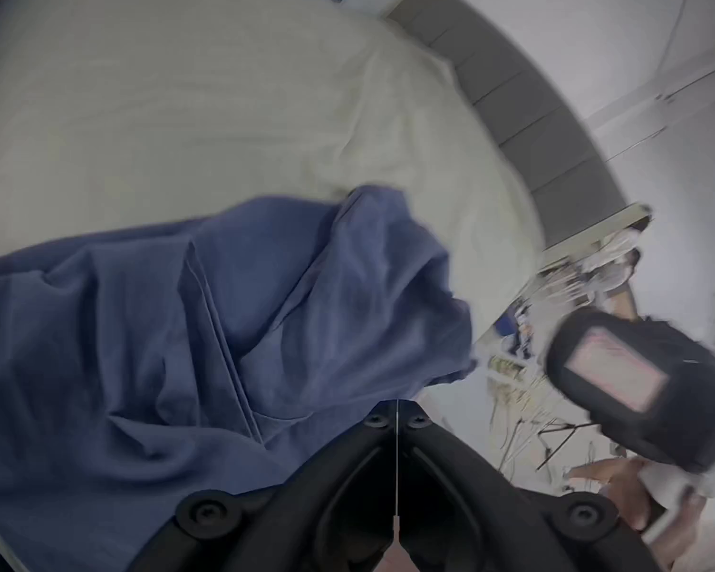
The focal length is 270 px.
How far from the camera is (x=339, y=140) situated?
0.29 meters

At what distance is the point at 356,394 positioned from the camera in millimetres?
181

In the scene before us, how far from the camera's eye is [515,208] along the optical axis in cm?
60.3

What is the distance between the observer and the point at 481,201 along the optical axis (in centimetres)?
49.4

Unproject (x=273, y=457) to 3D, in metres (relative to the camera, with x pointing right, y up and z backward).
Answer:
(-0.057, -0.109, -0.148)

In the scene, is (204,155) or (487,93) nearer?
(204,155)

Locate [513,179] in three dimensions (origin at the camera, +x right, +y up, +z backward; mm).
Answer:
(423, 297, -624)

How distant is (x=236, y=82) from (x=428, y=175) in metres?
0.31

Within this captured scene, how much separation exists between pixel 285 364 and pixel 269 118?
232mm

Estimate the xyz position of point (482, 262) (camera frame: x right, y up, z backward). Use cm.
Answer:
(21.3, 4.0, -42.6)

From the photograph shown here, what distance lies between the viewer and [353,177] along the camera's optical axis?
0.944 feet

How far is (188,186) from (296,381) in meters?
0.15

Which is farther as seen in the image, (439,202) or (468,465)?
(439,202)

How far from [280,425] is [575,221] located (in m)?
0.78

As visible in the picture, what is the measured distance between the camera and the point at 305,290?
7.29 inches

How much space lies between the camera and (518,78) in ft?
1.73

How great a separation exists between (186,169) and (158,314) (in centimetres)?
10.8

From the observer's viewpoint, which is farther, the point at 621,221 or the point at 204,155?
the point at 621,221

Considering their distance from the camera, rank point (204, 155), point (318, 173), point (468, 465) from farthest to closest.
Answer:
point (318, 173), point (204, 155), point (468, 465)

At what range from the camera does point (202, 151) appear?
0.18 metres

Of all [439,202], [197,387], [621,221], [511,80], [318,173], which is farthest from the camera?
[511,80]

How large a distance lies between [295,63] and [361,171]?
0.666 ft

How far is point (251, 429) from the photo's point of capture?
0.473ft
